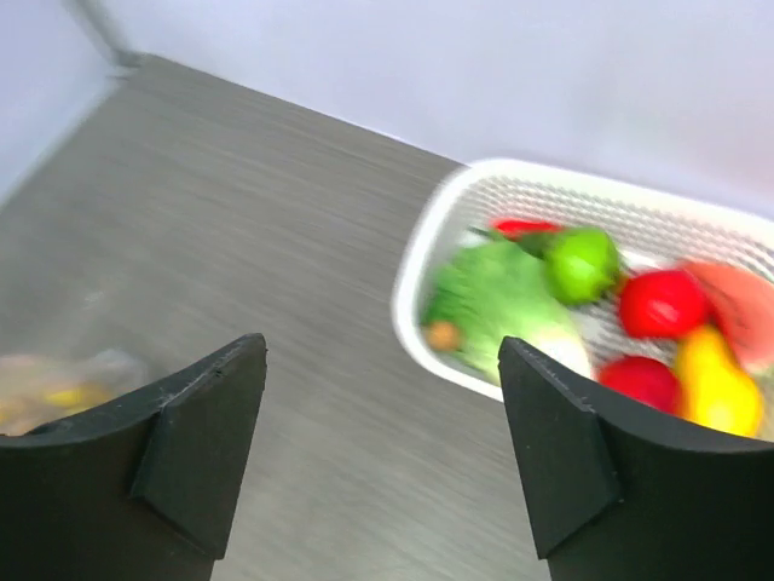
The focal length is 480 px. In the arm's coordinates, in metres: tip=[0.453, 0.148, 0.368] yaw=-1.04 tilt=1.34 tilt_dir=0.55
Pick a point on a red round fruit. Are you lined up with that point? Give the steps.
Red round fruit: pixel (646, 380)
Where the gripper would land if it went straight down: (425, 467)
Offset right in the picture ≈ 0.194 m
Offset up in the picture ≈ 0.060 m
Picture right, in the arm's axes = (cos(yaw), sin(yaw)) = (cos(-1.04), sin(-1.04)) = (0.506, -0.862)
Picture up, in the arm's axes = (-sin(yaw), cos(yaw)) = (0.862, 0.506)
Move = offset right × picture right + offset up × picture up = 0.194 × (0.506, -0.862) + 0.060 × (0.862, 0.506) = (0.150, -0.137) m
New position = tip + move = (0.453, 0.148) + (0.150, -0.137) = (0.603, 0.011) m
Length of the move = √(0.150² + (-0.137)²) = 0.203 m
Lined up (within 0.02 m)? 0.203 ≥ 0.02, so no
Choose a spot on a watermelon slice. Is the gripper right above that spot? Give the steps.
Watermelon slice: pixel (740, 295)
Where the gripper would land if it went straight down: (425, 467)
Offset right in the picture ≈ 0.293 m
Offset up in the picture ≈ 0.134 m
Picture right, in the arm's axes = (cos(yaw), sin(yaw)) = (cos(-1.04), sin(-1.04)) = (0.506, -0.862)
Picture up, in the arm's axes = (-sin(yaw), cos(yaw)) = (0.862, 0.506)
Move = offset right × picture right + offset up × picture up = 0.293 × (0.506, -0.862) + 0.134 × (0.862, 0.506) = (0.264, -0.185) m
New position = tip + move = (0.453, 0.148) + (0.264, -0.185) = (0.717, -0.037) m
Length of the move = √(0.264² + (-0.185)²) = 0.322 m
Lined up (within 0.02 m)? 0.322 ≥ 0.02, so no
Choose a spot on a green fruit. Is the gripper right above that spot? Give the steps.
Green fruit: pixel (582, 254)
Where the gripper would land if it went straight down: (425, 467)
Offset right in the picture ≈ 0.154 m
Offset up in the picture ≈ 0.172 m
Picture right, in the arm's axes = (cos(yaw), sin(yaw)) = (cos(-1.04), sin(-1.04)) = (0.506, -0.862)
Picture up, in the arm's axes = (-sin(yaw), cos(yaw)) = (0.862, 0.506)
Move = offset right × picture right + offset up × picture up = 0.154 × (0.506, -0.862) + 0.172 × (0.862, 0.506) = (0.226, -0.046) m
New position = tip + move = (0.453, 0.148) + (0.226, -0.046) = (0.679, 0.102) m
Length of the move = √(0.226² + (-0.046)²) = 0.231 m
Lined up (within 0.02 m)? 0.231 ≥ 0.02, so no
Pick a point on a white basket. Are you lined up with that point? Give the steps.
White basket: pixel (657, 229)
Where the gripper would land if it went straight down: (425, 467)
Offset right in the picture ≈ 0.247 m
Offset up in the picture ≈ 0.220 m
Picture right, in the arm's axes = (cos(yaw), sin(yaw)) = (cos(-1.04), sin(-1.04)) = (0.506, -0.862)
Picture up, in the arm's axes = (-sin(yaw), cos(yaw)) = (0.862, 0.506)
Move = offset right × picture right + offset up × picture up = 0.247 × (0.506, -0.862) + 0.220 × (0.862, 0.506) = (0.315, -0.102) m
New position = tip + move = (0.453, 0.148) + (0.315, -0.102) = (0.768, 0.046) m
Length of the move = √(0.315² + (-0.102)²) = 0.331 m
Lined up (within 0.02 m)? 0.331 ≥ 0.02, so no
